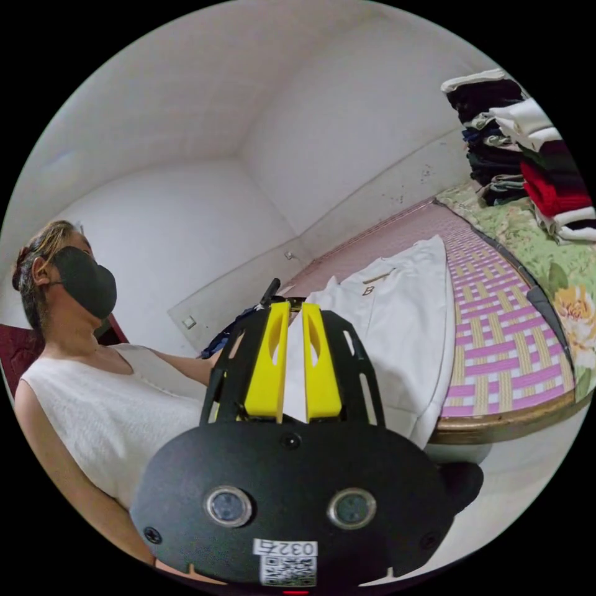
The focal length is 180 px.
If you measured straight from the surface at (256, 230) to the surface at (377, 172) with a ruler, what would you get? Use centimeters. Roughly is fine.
162
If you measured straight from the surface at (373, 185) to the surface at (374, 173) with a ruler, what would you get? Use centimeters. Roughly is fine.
14
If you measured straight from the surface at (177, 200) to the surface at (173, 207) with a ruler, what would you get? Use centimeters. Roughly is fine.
12
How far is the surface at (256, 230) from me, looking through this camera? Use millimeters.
2179
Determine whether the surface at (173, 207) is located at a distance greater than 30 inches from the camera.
yes
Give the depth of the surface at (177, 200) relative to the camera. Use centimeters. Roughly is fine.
160
